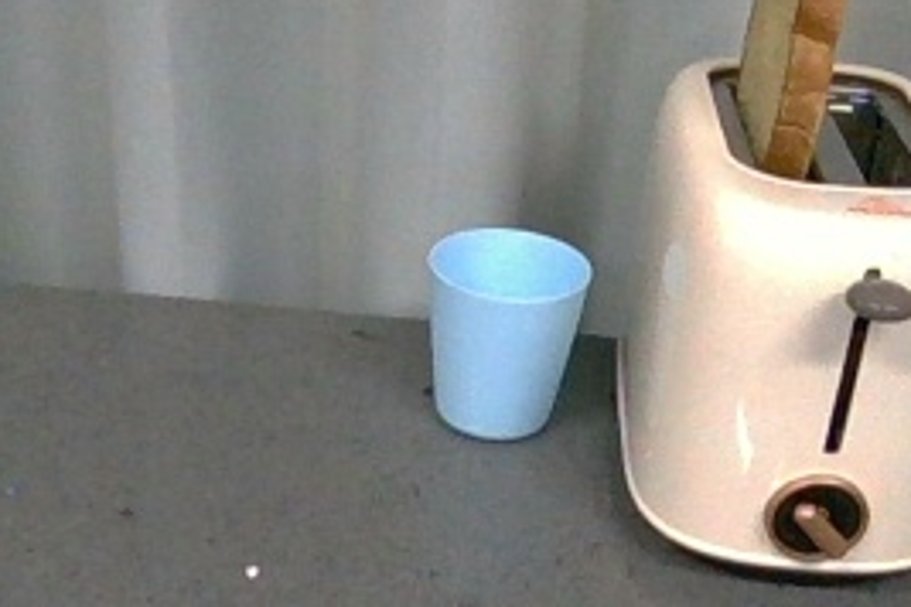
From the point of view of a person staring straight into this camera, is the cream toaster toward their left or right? Left
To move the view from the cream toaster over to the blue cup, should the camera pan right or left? Left
